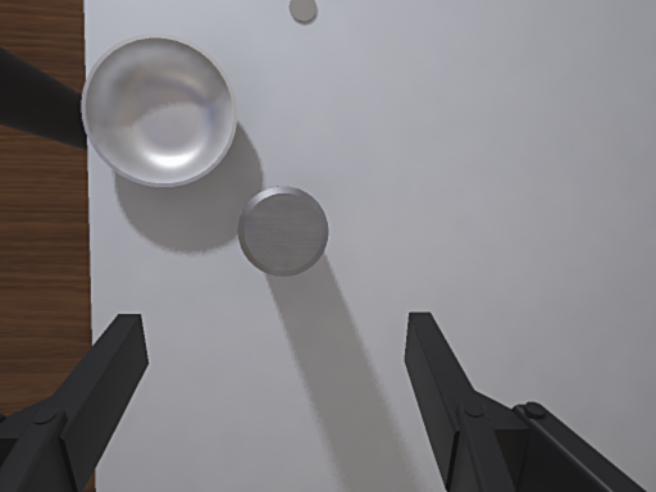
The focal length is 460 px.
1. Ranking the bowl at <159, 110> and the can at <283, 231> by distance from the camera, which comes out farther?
The bowl is the farther one.
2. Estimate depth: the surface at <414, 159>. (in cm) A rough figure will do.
About 41 cm.
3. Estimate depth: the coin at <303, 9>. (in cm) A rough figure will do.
38 cm, roughly.
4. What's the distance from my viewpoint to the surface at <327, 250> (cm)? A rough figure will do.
41 cm, roughly.
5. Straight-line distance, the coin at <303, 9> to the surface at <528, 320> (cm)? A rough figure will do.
Close to 34 cm.
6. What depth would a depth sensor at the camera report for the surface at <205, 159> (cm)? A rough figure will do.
Maybe 37 cm.
